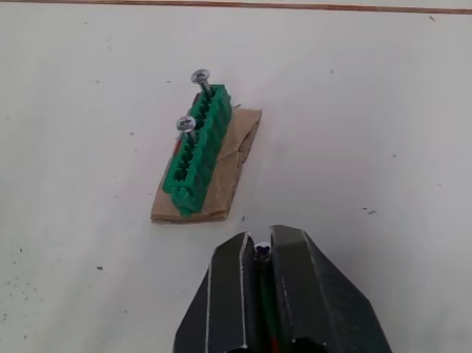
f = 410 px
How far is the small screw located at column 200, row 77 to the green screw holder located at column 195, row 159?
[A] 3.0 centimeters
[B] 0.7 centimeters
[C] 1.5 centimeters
A
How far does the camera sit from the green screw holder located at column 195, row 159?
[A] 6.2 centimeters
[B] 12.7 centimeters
B
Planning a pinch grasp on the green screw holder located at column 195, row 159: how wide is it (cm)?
1.3 centimeters
